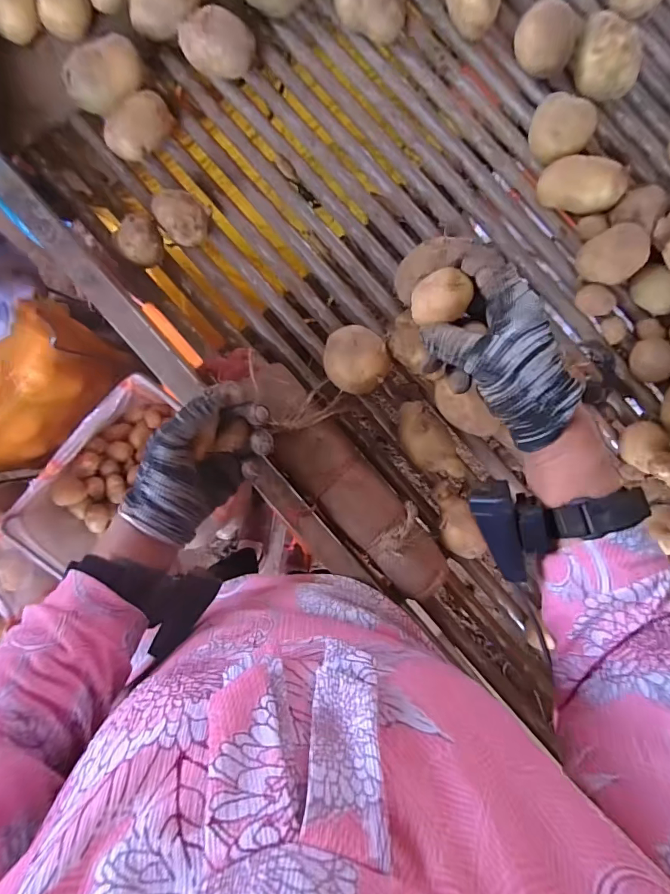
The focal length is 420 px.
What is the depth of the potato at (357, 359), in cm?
44.1
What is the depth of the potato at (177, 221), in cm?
44.1
